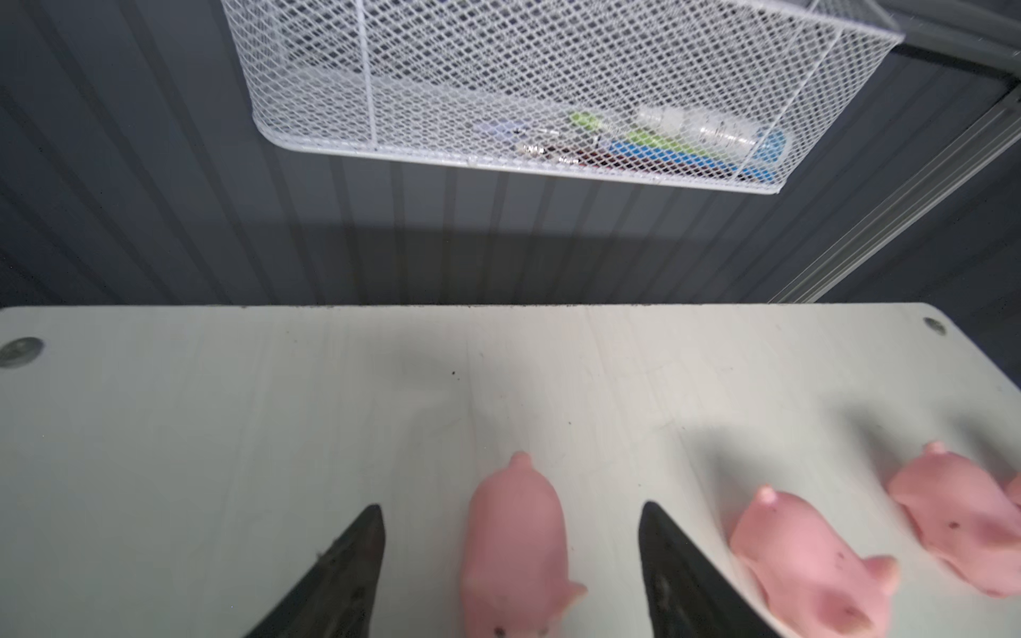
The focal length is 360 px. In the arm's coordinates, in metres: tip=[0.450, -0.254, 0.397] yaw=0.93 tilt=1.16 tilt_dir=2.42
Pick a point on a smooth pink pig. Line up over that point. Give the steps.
Smooth pink pig: at (513, 557)
Where the gripper would land: (504, 530)
Offset right in the image ≈ 0.003 m
Offset up in the image ≈ -0.005 m
Image right, in the arm's axes = (cos(yaw), sin(yaw)) = (cos(0.93), sin(0.93)) = (0.598, 0.802)
Image up, in the arm's axes = (-sin(yaw), cos(yaw)) = (-0.802, 0.598)
Move = offset right * image right + offset up * image up = 0.003 * (0.598, 0.802) + (-0.005) * (-0.802, 0.598) = (0.006, -0.001) m
Target = tip + move = (0.450, -0.254) + (0.006, -0.001) = (0.456, -0.255) m
Length of the move = sqrt(0.006^2 + (-0.001)^2) = 0.006 m
Lined up to begin with (within 0.02 m)? 0.006 < 0.02, so yes
